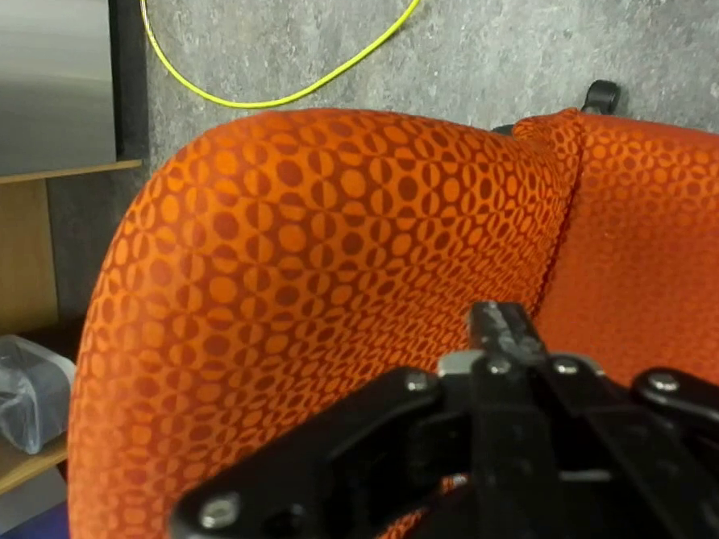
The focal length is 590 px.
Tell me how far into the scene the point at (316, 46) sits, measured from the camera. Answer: 1.30 m
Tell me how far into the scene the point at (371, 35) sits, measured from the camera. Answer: 1.23 m
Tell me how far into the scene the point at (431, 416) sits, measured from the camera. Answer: 0.12 m
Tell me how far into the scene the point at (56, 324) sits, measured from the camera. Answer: 2.00 m
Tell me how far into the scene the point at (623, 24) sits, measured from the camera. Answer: 0.96 m
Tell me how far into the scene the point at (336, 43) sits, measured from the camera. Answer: 1.27 m
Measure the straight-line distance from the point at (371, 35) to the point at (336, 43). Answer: 0.09 m
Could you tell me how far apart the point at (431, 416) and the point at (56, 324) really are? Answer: 2.14 m
